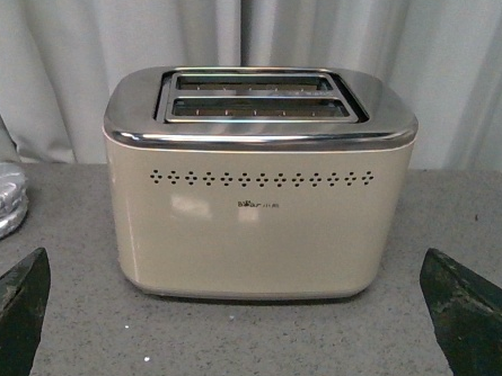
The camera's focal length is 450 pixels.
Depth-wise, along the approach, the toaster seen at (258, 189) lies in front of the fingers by 21 cm.
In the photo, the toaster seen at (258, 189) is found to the right of the gripper.
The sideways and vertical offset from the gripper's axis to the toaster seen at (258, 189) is 4 cm right and 12 cm down.
